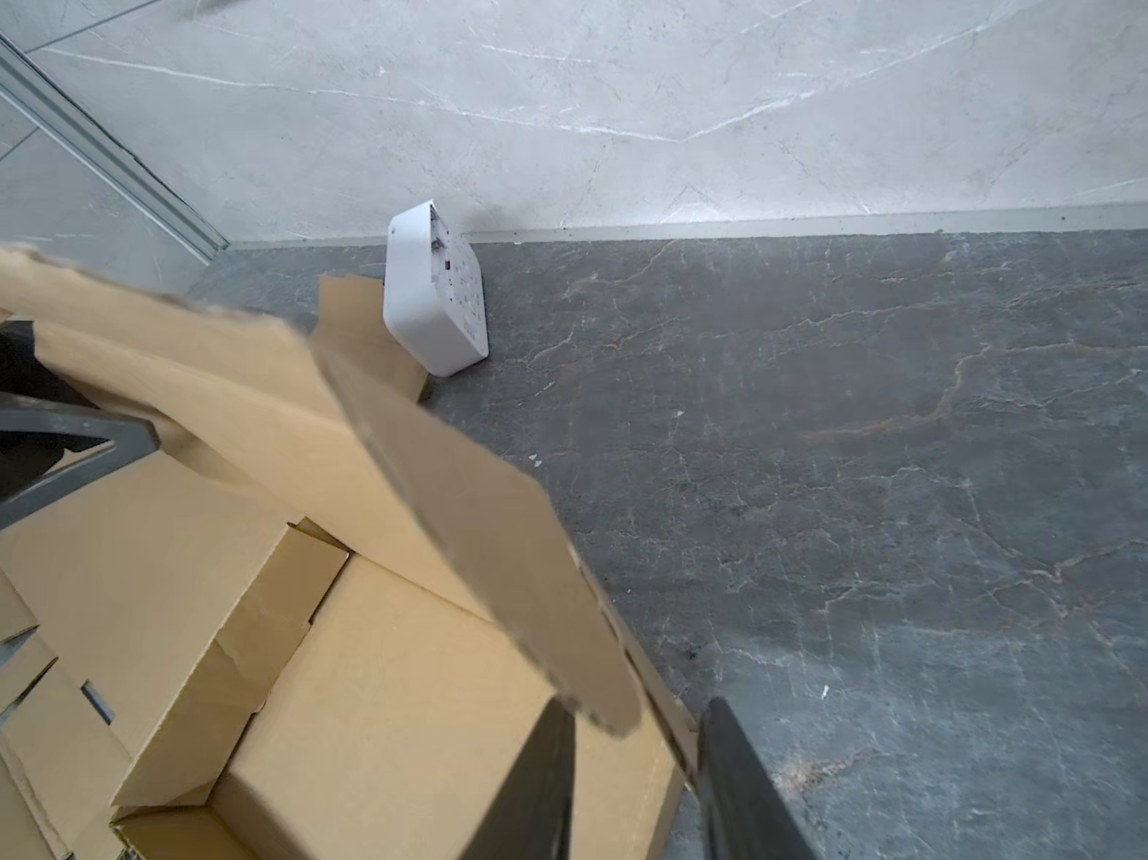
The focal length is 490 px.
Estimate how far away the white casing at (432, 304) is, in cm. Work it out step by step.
True size ~ 13.8 cm
Opposite edges: (423, 203), (439, 376)
Size in the image = sqrt((439 - 423)**2 + (376 - 203)**2) = 174 px
Depth = focal length * true size / size in the image = 490 * 13.8 / 174 = 38.9 cm
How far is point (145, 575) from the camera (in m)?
0.418
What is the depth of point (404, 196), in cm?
53.6
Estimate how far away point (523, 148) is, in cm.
44.0
